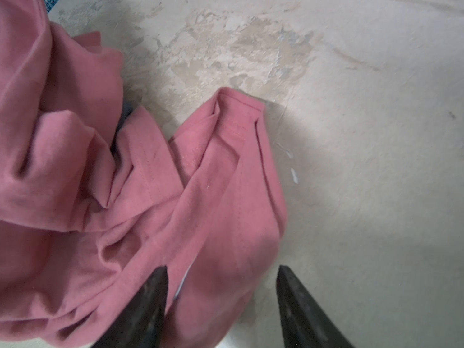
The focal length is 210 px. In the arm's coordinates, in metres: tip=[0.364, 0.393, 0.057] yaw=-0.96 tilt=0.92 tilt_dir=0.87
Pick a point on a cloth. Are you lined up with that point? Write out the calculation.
Cloth: pixel (56, 220)
Going straight down, the gripper lands at: (239, 275)
Gap right in the image ≈ -0.091 m
Gap up in the image ≈ 0.027 m
Image right, in the arm's axes = (cos(yaw), sin(yaw)) = (cos(-0.96), sin(-0.96)) = (0.574, -0.819)
Image up, in the arm's axes = (-sin(yaw), cos(yaw)) = (0.819, 0.574)
Move = gap right * image right + gap up * image up = -0.091 * (0.574, -0.819) + 0.027 * (0.819, 0.574) = (-0.030, 0.090) m
New position = tip + move = (0.364, 0.393) + (-0.030, 0.090) = (0.334, 0.483) m
Distance to move = sqrt((-0.030)^2 + 0.090^2) = 0.095 m
Lined up (within 0.02 m)? 0.095 >= 0.02, so no
